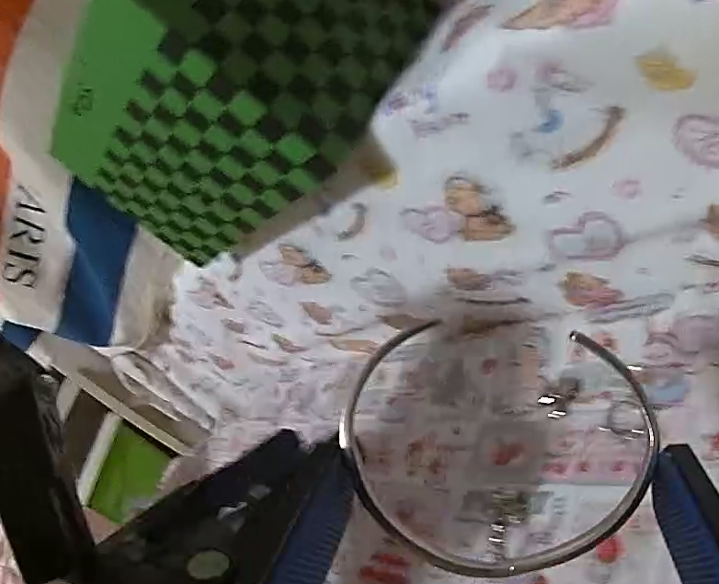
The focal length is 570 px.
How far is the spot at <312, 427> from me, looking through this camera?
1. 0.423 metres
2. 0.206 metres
1
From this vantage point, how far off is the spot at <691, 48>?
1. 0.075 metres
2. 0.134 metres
2
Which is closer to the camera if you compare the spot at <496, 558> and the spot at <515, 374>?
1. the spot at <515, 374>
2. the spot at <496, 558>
2
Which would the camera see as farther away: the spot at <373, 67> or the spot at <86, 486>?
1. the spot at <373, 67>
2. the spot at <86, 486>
2
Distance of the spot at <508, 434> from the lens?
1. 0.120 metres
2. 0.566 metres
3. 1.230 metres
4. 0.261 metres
4
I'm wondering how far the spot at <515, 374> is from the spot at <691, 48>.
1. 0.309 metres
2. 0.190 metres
2
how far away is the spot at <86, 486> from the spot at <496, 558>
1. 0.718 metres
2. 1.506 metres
2
